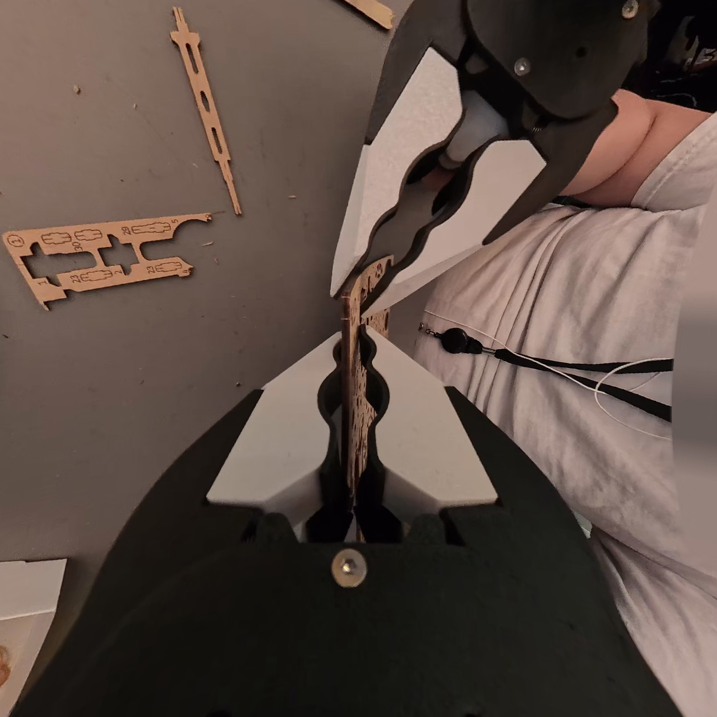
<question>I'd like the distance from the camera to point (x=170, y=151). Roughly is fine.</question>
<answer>15 cm</answer>
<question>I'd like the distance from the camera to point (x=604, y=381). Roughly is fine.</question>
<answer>30 cm</answer>
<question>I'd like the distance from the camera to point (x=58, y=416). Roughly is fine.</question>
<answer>16 cm</answer>
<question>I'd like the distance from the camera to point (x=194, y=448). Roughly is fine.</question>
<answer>8 cm</answer>
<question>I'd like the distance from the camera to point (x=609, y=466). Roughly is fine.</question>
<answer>29 cm</answer>
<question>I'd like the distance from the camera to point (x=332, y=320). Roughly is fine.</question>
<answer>24 cm</answer>
